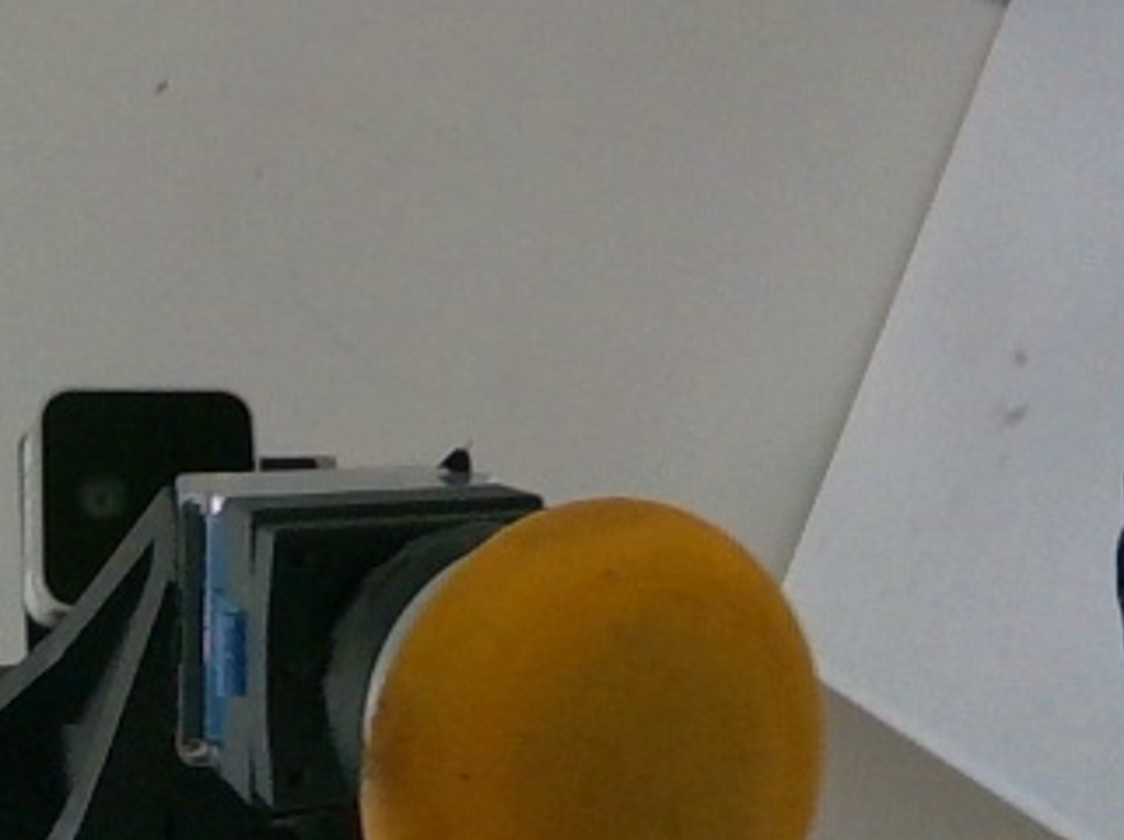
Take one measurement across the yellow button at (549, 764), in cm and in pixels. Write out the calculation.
Real span ≈ 3.3 cm
Edge pixels: (365, 764), (817, 764)
Span in pixels = 817 − 365 = 452 px
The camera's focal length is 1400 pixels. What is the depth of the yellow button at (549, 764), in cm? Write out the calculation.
Depth = focal length × real span ÷ span in pixels = 1400 × 3.3 ÷ 452 = 10.2 cm
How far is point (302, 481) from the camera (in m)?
0.16
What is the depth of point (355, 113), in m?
0.78
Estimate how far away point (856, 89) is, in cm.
80.1
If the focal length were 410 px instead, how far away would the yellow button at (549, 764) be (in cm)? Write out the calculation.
Depth = focal length × real span ÷ span in pixels = 410 × 3.3 ÷ 452 = 3.0 cm
